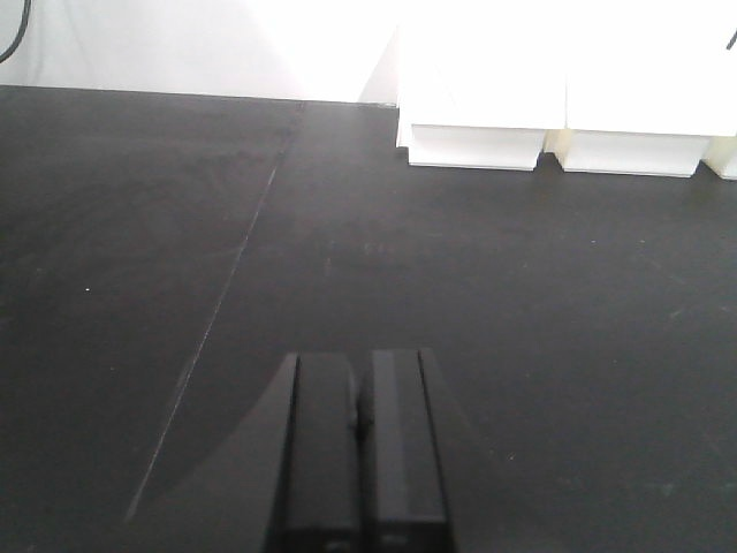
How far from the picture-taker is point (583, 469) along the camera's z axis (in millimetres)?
280

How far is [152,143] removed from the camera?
1.998 ft

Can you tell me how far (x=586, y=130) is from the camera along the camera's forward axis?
536 mm

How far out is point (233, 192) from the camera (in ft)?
1.700

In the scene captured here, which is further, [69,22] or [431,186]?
[69,22]

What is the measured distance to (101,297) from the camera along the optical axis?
38.0 cm

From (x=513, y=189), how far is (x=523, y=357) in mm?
235

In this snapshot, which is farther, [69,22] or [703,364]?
[69,22]

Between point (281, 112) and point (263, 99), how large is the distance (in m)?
0.056

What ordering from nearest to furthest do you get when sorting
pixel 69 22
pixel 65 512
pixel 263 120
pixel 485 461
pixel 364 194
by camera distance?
pixel 485 461, pixel 65 512, pixel 364 194, pixel 263 120, pixel 69 22

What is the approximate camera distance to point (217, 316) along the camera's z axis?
0.369m

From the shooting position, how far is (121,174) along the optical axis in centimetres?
54.2

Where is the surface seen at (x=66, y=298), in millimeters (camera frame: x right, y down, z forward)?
(-191, 31, 379)

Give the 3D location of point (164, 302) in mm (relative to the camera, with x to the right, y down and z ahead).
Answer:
(-127, 34, 378)

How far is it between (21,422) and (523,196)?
425mm

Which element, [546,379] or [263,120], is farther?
[263,120]

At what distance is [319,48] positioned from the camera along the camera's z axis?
735mm

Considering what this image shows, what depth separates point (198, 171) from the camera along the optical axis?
556 mm

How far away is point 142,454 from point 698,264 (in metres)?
0.412

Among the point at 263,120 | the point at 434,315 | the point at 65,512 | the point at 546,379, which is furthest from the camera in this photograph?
the point at 263,120

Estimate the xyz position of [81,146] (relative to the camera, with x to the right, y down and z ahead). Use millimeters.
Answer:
(-285, -108, 594)

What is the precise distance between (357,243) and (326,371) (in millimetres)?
346
